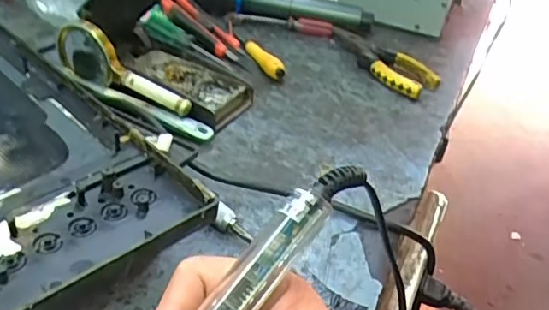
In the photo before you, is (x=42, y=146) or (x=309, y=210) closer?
(x=309, y=210)

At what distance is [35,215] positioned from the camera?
1.084 ft

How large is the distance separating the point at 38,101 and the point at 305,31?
425 mm

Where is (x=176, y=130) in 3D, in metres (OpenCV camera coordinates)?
(-0.085, -0.021, 0.497)

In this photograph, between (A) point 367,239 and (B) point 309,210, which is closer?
(B) point 309,210

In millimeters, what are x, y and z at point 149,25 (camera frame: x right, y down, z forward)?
(-148, -153, 675)

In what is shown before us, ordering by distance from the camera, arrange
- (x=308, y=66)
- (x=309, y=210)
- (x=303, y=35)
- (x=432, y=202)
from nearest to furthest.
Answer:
(x=309, y=210) → (x=432, y=202) → (x=308, y=66) → (x=303, y=35)

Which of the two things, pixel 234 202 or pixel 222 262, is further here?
pixel 234 202

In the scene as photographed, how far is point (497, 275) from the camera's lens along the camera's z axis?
154.2 cm

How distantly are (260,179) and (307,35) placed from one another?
1.159 ft

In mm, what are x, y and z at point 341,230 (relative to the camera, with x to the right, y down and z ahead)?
(50, 56, 425)

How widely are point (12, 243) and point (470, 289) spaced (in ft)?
4.55

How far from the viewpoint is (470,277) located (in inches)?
60.35

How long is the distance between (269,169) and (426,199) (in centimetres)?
14.3

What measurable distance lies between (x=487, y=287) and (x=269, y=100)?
1.17 metres

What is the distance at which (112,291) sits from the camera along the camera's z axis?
0.36 metres

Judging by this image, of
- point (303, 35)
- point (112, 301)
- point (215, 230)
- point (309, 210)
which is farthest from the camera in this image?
point (303, 35)

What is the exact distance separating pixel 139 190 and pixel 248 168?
0.13 metres

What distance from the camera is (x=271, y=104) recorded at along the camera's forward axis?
1.866ft

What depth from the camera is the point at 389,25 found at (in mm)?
859

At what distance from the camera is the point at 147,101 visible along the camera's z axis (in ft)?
1.67

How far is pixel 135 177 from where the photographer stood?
36.9cm

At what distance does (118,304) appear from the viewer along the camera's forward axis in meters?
0.35
